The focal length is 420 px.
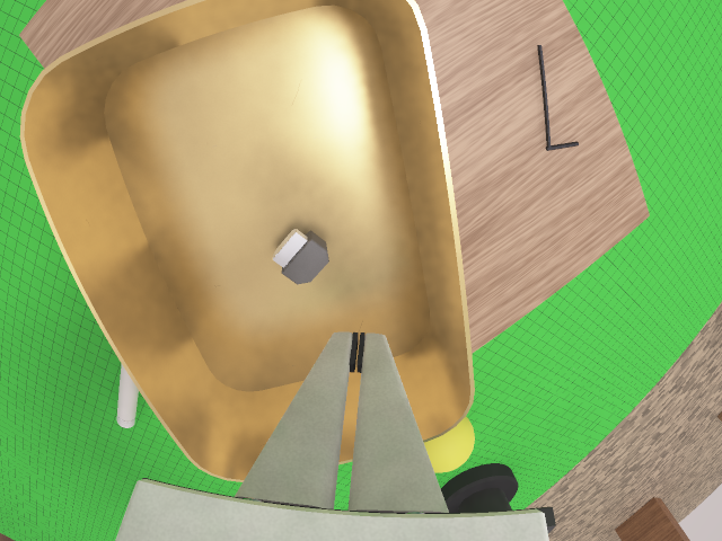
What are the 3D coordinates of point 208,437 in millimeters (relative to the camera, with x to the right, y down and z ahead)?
(-99, 107, 242)

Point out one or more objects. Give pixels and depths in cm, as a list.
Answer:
- plug [301,256]: 24.1 cm
- marker [126,400]: 27.6 cm
- bin [219,183]: 23.1 cm
- hex key [546,107]: 23.5 cm
- ball [451,448]: 29.0 cm

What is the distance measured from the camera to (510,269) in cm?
28.8

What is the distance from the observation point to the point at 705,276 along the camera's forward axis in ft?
1.084

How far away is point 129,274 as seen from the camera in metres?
0.207

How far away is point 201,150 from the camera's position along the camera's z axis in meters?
0.221

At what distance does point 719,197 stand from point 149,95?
18.44 inches

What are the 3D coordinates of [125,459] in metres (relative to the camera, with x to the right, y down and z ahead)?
(-0.224, 0.177, 0.325)

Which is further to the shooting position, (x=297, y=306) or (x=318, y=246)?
(x=297, y=306)

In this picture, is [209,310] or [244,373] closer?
[209,310]

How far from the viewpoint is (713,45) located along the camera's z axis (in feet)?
0.733

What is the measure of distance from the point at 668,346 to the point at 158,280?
0.484 m

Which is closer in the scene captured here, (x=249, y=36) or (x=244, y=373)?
(x=249, y=36)

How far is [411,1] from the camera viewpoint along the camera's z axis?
130 millimetres

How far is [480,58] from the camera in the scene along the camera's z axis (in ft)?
0.722

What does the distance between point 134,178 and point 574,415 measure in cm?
44.5

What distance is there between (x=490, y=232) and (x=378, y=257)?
0.078 meters

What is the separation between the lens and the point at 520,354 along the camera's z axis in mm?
328
